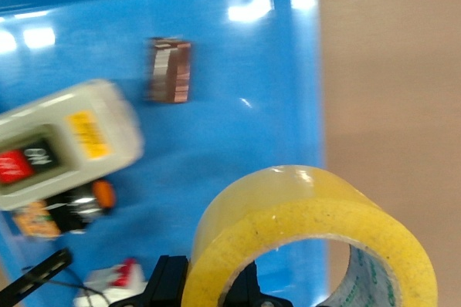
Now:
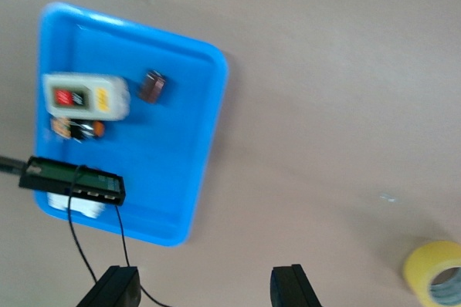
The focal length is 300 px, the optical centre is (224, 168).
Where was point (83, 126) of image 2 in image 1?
[73, 202]
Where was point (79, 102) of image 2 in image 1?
[46, 160]
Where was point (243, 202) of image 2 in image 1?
[391, 202]
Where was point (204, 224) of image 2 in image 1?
[337, 264]
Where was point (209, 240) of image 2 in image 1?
hidden
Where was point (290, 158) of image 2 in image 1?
[454, 92]
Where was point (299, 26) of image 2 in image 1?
out of view
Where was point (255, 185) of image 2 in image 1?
[403, 166]
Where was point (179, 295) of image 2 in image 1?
out of view
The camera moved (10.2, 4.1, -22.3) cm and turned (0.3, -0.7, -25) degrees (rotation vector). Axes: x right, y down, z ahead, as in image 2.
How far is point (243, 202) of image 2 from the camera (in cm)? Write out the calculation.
Same point in image 1: (391, 202)
Lens distortion: small
Without the rotation = (391, 202) rotated by (-0.3, 0.7, 25) degrees = (365, 272)
Parallax in x = 365 - 243 = 122 px
Pixels from centre = 365 - 224 = 141 px
Depth = (focal length * move right - pixels from centre * move ahead) / parallax = (300 * 10.2 - 141 * (-22.3)) / 122 = (3060 - (-3144.3)) / 122 = 6204.3 / 122 = 50.9 cm
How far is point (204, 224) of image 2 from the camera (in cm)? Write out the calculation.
Same point in image 1: (337, 264)
Lens distortion: small
Without the rotation = (337, 264) rotated by (-0.3, 0.7, 25) degrees = (289, 306)
Parallax in x = 289 - 204 = 85 px
Pixels from centre = 289 - 224 = 65 px
Depth = (focal length * move right - pixels from centre * move ahead) / parallax = (300 * 10.2 - 65 * (-22.3)) / 85 = (3060 - (-1449.5)) / 85 = 4509.5 / 85 = 53.1 cm
